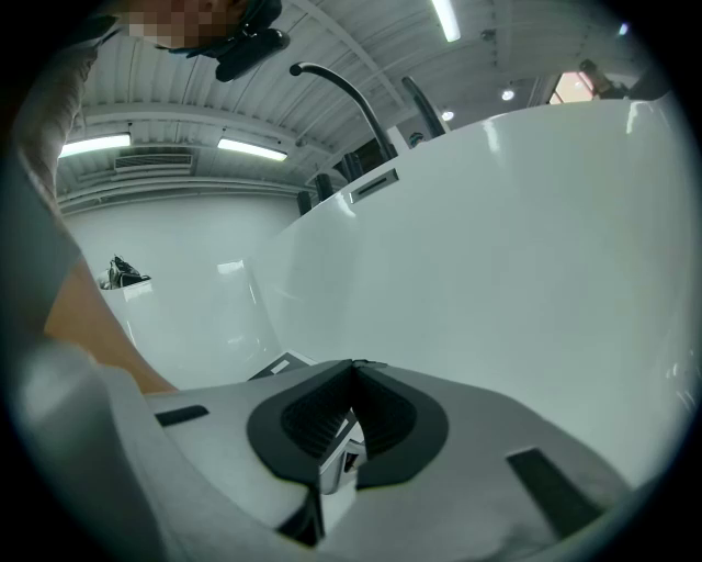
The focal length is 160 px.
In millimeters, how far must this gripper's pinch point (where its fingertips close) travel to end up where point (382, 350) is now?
266

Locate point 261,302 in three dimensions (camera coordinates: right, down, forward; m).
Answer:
(-0.396, 0.110, 0.678)

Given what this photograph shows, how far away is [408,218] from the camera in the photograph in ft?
0.883

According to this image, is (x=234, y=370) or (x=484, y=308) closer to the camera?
(x=484, y=308)

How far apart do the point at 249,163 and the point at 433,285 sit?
3.860m

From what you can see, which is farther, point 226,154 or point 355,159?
point 226,154

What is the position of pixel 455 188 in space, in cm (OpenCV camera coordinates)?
(16.3, -13.9, 21.3)

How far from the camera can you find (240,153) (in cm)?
219.9

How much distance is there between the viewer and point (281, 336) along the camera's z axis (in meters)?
0.619

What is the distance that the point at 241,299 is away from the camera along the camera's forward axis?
0.653 meters

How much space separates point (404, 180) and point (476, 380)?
37.5cm

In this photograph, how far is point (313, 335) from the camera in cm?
48.8

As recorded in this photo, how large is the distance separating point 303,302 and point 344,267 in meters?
0.206

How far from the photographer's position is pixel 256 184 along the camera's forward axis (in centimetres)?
283.8

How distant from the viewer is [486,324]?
210 mm

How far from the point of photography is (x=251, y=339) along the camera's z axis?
0.612 meters

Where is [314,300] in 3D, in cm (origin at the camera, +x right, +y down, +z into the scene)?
(-10.4, 6.4, 46.2)

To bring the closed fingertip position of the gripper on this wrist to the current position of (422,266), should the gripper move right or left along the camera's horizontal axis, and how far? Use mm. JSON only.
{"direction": "right", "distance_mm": 129}

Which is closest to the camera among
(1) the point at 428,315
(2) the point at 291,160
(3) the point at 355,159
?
(1) the point at 428,315

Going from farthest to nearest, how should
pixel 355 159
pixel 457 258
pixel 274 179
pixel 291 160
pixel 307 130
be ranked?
pixel 274 179 → pixel 291 160 → pixel 307 130 → pixel 355 159 → pixel 457 258

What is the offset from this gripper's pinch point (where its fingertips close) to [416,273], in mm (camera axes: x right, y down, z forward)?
(121, -60, 169)

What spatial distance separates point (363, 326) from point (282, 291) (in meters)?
0.344

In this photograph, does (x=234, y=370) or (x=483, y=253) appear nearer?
(x=483, y=253)

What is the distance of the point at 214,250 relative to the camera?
250.2cm

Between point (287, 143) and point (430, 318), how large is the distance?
3556 millimetres

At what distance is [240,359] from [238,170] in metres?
3.722

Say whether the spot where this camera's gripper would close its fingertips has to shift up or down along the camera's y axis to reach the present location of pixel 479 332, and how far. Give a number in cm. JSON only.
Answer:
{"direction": "down", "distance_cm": 3.3}
